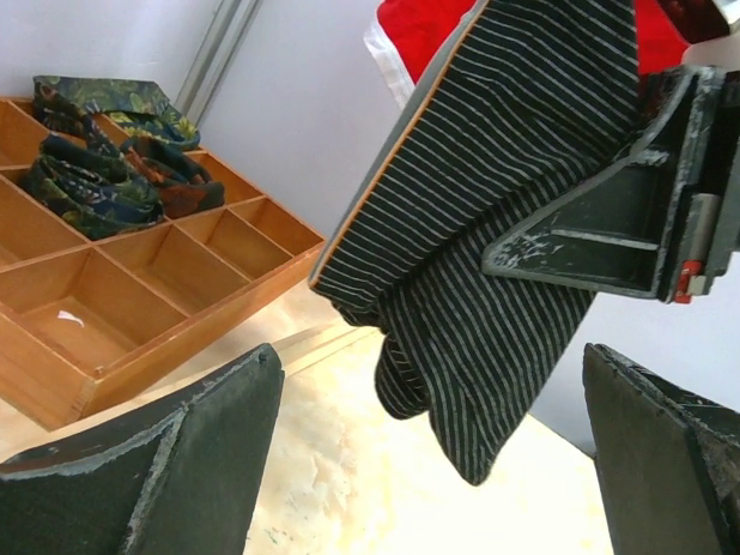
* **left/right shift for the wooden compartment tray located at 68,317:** Left by 10 inches
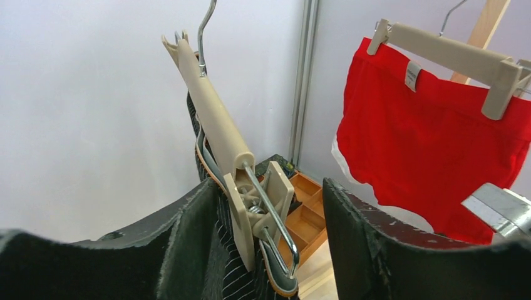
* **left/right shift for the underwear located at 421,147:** Right by 8 inches
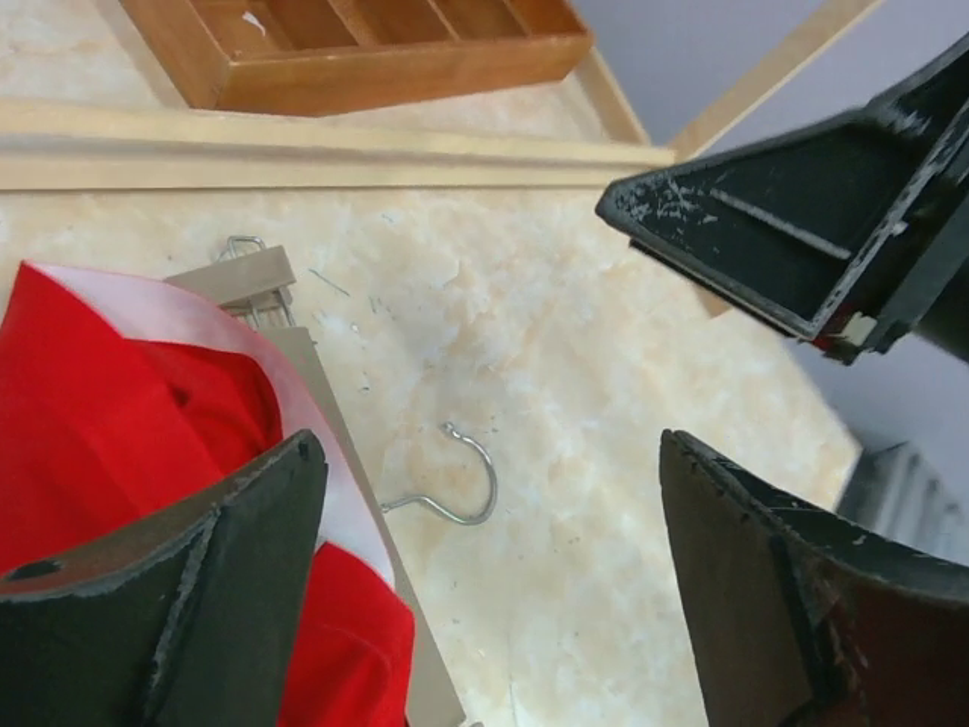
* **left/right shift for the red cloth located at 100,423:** Left by 5 inches
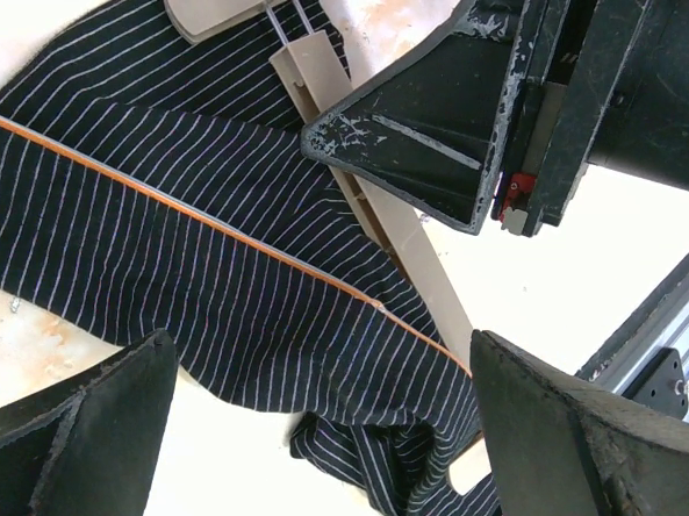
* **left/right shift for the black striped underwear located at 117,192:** Left by 3 inches
